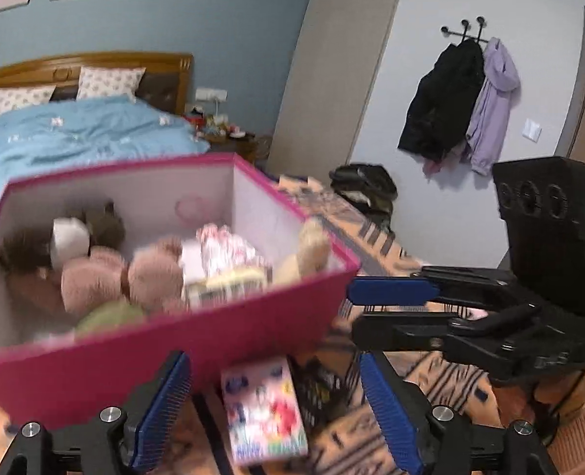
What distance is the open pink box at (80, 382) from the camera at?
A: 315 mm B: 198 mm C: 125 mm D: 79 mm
C: 125 mm
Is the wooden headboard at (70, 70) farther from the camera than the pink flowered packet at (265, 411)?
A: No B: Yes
B: Yes
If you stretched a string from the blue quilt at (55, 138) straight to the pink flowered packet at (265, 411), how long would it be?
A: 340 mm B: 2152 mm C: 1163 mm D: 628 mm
C: 1163 mm
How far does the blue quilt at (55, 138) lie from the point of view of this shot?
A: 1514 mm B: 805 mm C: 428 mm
B: 805 mm
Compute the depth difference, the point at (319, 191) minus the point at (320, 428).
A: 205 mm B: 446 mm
B: 446 mm
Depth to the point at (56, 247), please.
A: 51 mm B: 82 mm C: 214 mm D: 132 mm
C: 214 mm
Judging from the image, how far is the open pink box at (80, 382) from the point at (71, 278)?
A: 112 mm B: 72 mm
A: 112 mm
